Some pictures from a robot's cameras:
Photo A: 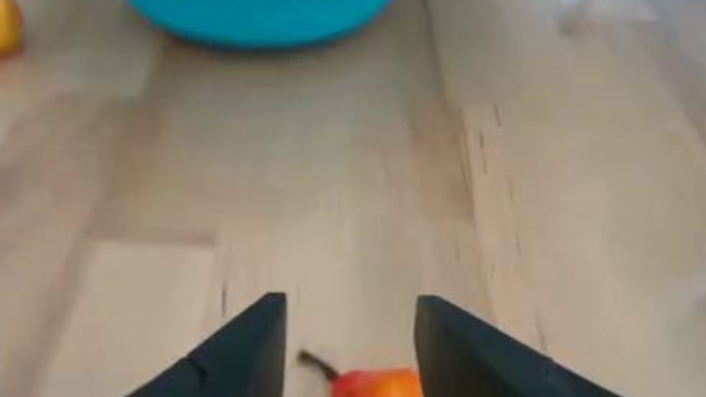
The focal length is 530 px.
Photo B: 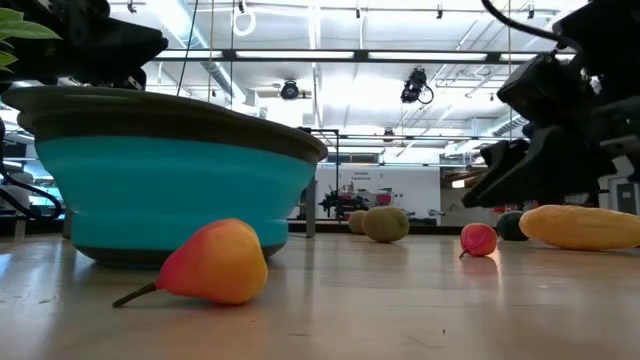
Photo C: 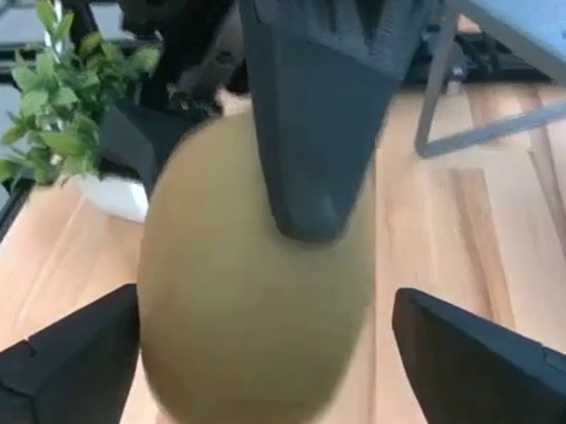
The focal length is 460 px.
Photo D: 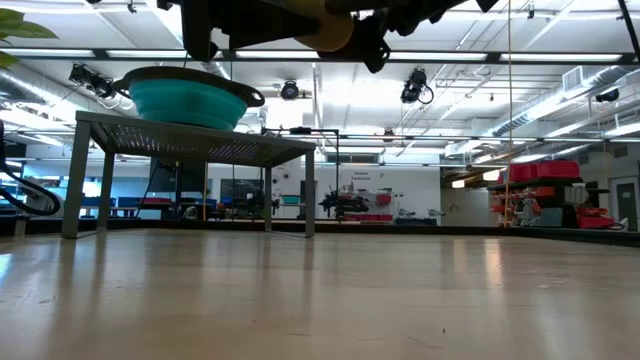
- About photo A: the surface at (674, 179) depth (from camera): 0.229 m
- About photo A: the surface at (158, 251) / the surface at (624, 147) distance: 0.198 m
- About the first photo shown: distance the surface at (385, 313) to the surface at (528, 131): 0.117 m
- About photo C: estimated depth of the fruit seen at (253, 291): 0.082 m
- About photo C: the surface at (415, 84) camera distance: 0.506 m
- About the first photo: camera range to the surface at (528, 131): 0.241 m
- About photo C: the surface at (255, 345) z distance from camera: 0.084 m
